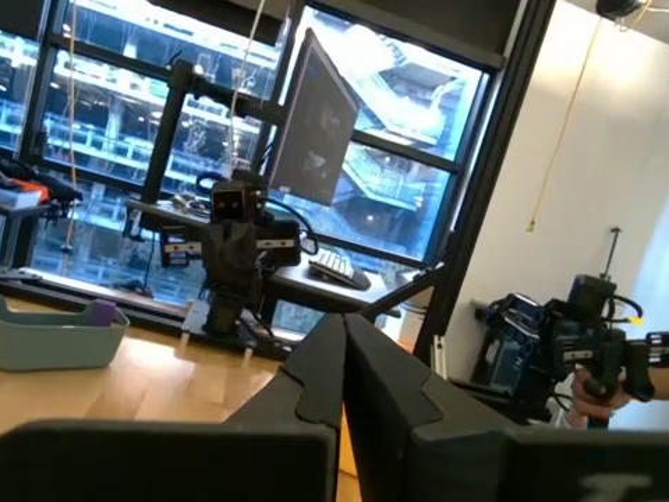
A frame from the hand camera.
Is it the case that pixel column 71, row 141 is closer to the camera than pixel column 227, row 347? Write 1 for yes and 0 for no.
0
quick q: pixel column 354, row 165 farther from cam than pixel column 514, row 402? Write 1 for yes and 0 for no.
1
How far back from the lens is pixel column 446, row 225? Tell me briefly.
Pixel column 446, row 225 is at a depth of 375 cm.
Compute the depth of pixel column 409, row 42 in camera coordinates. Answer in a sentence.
As far as I can tell, pixel column 409, row 42 is 347 cm from the camera.
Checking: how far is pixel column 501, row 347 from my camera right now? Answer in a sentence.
The estimated depth of pixel column 501, row 347 from the camera is 354 cm.
